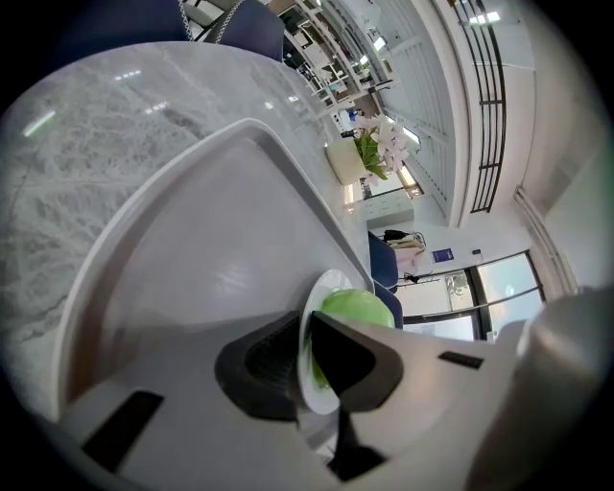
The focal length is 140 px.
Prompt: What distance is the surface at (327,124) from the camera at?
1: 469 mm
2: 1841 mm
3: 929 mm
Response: 1

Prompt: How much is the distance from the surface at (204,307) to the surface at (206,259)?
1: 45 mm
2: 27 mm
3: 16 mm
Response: 2

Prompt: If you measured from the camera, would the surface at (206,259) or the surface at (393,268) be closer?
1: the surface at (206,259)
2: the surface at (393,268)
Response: 1

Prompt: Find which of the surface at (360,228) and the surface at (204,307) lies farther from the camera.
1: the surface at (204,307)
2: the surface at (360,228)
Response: 2

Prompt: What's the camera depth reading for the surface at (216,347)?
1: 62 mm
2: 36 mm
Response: 1

